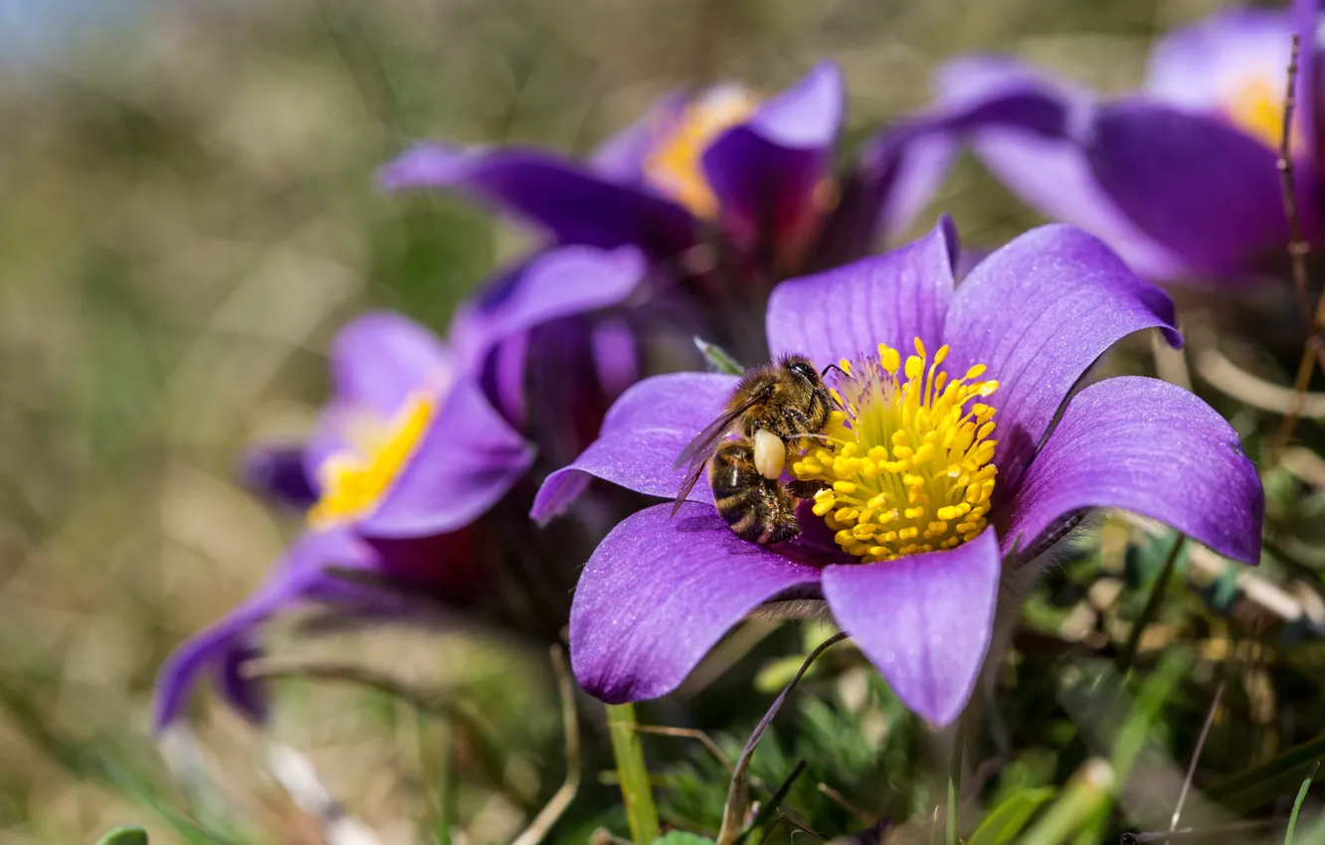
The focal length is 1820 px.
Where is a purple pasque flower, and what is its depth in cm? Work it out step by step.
Position in the image: (909, 463)
Edge pixels: (575, 596), (1174, 342)
Apparent size = √((1174 − 575)² + (596 − 342)²) = 651 px
Physical size ≈ 4.6 cm
Distance from the camera = focal length × physical size / apparent size = 1820 × 4.6 / 651 = 12.9 cm
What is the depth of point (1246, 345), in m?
0.184
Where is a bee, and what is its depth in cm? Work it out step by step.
Position in the image: (759, 449)
Edge pixels: (731, 529), (795, 355)
Apparent size = √((795 − 731)² + (529 − 355)²) = 185 px
Physical size ≈ 1.3 cm
Distance from the camera = focal length × physical size / apparent size = 1820 × 1.3 / 185 = 12.8 cm
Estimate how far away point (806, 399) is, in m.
0.130
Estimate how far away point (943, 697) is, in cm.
10.9
